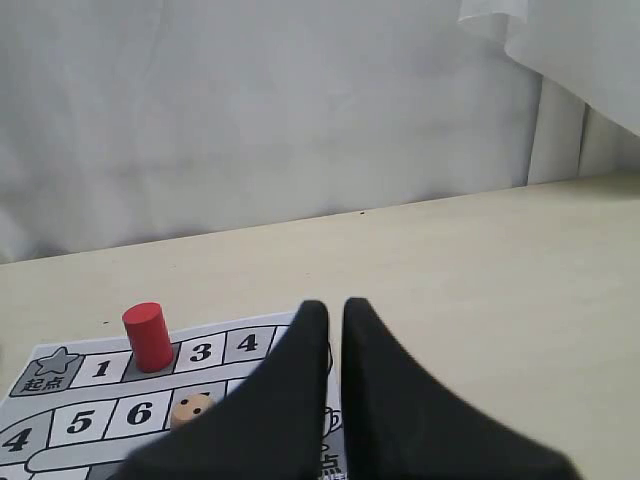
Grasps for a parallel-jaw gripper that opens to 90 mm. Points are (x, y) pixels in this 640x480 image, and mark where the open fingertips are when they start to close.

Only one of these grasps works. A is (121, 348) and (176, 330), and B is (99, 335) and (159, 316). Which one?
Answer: A

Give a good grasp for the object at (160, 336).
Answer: [[118, 351], [179, 330]]

